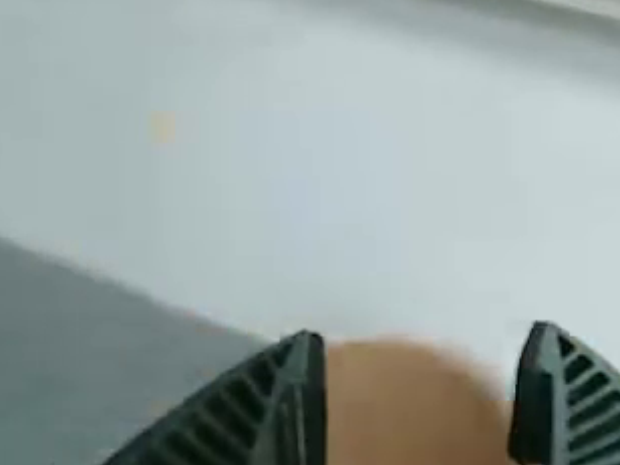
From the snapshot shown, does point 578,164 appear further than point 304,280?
No

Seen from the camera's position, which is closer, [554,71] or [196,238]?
[554,71]

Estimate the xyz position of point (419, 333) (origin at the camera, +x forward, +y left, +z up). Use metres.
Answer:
(0.545, -0.066, -0.060)

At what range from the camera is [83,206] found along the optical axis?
631mm

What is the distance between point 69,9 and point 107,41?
0.102 feet

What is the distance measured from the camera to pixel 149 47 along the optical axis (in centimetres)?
55.5

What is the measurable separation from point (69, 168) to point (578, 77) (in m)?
0.348

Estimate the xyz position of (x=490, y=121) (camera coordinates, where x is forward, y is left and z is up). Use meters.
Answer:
(0.472, -0.095, 0.058)

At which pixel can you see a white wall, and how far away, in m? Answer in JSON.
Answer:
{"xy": [439, 115], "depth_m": 0.484}

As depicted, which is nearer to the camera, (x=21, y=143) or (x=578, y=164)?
(x=578, y=164)

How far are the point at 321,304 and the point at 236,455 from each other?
1.528 ft

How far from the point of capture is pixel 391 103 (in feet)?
1.624

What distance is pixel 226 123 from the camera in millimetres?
552

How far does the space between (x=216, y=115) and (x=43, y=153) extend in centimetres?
14.4

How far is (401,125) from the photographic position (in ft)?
1.632

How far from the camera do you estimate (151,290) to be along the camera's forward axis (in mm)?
628

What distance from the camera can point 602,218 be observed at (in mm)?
464

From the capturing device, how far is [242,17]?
516 mm
